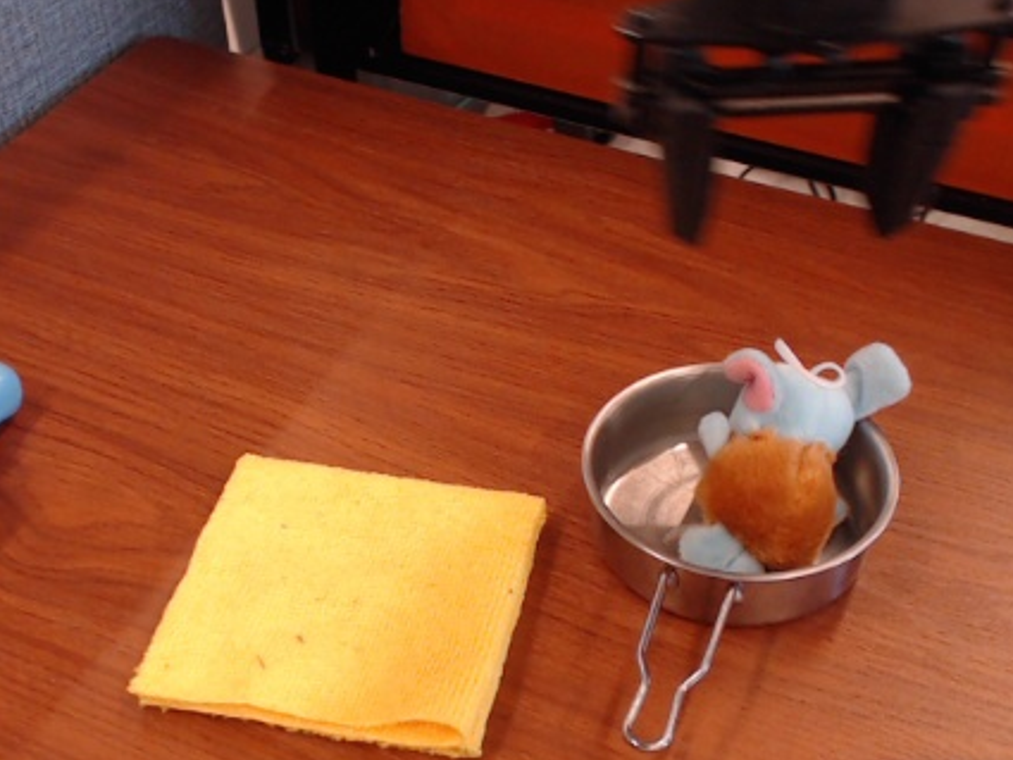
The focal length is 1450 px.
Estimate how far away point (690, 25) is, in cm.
36.5
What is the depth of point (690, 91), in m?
0.37
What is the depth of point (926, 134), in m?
0.38
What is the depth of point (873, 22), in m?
0.36
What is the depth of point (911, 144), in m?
0.38
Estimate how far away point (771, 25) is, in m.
0.36
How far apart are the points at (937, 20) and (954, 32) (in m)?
0.005
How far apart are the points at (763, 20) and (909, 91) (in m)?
0.05
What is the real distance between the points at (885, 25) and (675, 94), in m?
0.05
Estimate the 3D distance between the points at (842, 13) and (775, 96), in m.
0.03
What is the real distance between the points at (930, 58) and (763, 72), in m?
0.04
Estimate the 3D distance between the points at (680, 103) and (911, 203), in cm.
7.8
